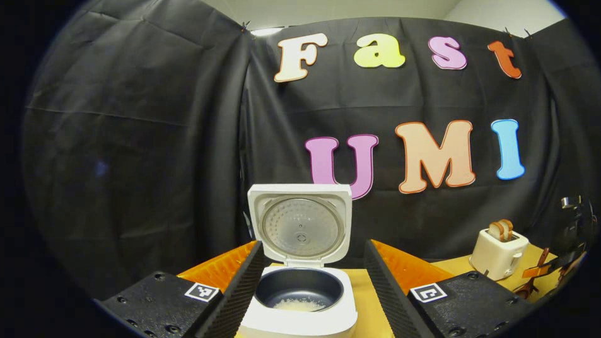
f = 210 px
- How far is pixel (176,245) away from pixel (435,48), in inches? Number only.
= 53.0
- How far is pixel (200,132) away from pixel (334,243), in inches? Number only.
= 24.6
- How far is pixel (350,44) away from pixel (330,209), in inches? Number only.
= 33.2
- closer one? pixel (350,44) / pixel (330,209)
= pixel (330,209)
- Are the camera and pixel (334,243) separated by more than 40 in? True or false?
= False.
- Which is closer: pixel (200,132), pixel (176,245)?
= pixel (176,245)
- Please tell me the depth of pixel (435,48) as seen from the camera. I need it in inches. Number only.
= 23.1
